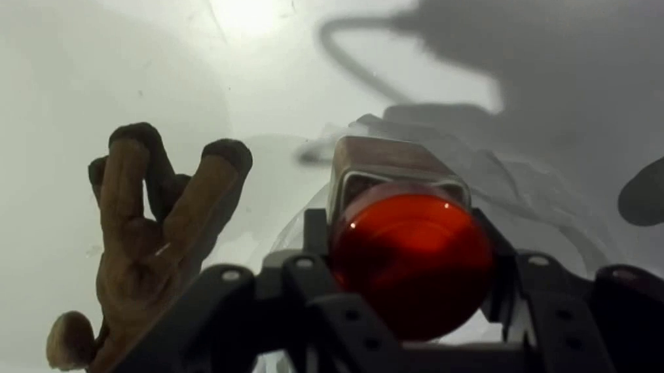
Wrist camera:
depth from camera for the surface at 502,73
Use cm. 32.6 centimetres.
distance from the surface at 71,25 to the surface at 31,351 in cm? 29.8 centimetres.
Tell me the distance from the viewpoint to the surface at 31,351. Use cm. 43.0 centimetres.
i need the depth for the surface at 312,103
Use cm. 33.8 centimetres.
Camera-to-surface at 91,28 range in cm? 32.6 centimetres.
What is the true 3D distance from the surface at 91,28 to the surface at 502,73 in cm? 28.6 centimetres.
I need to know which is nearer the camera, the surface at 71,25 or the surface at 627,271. The surface at 627,271.
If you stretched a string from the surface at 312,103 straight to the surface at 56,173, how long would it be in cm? 21.1 centimetres.
